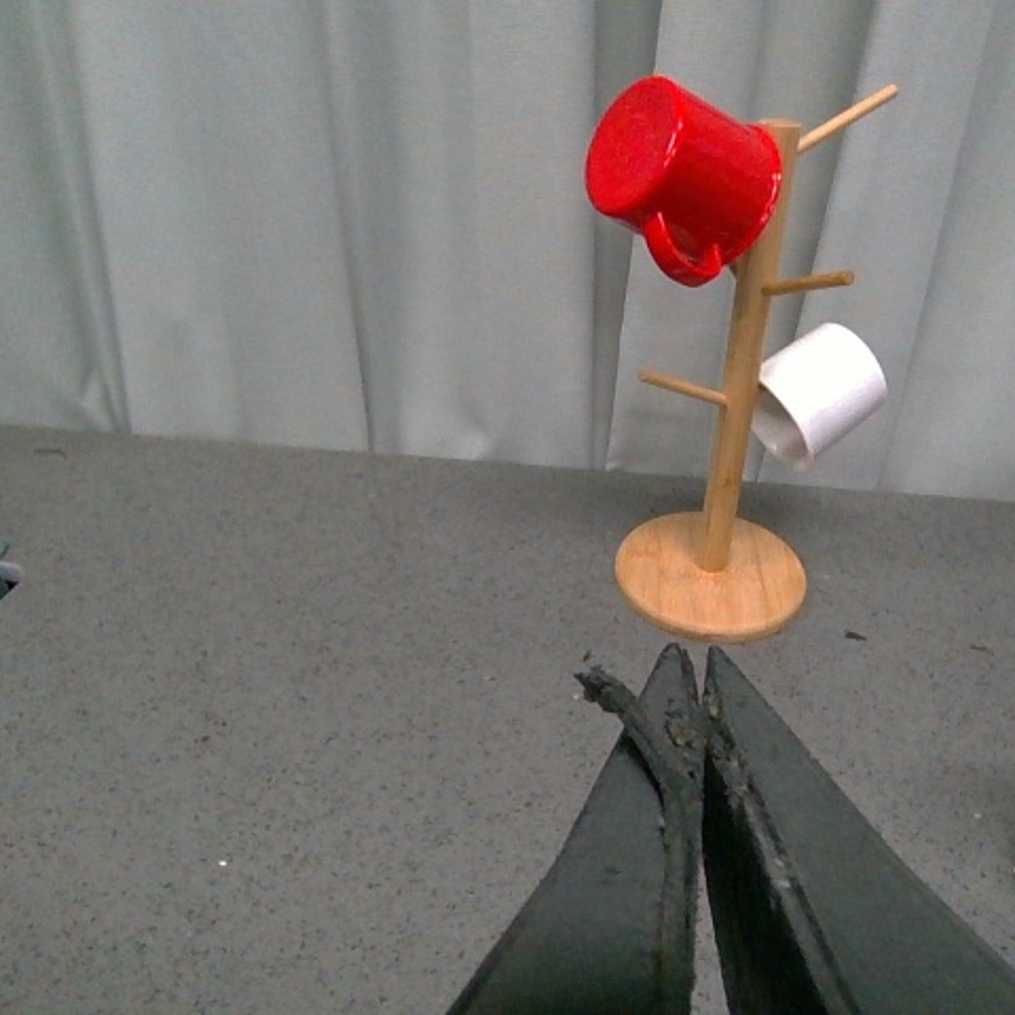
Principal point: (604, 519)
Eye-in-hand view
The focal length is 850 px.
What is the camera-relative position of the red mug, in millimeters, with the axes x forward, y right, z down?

377, 35, -155

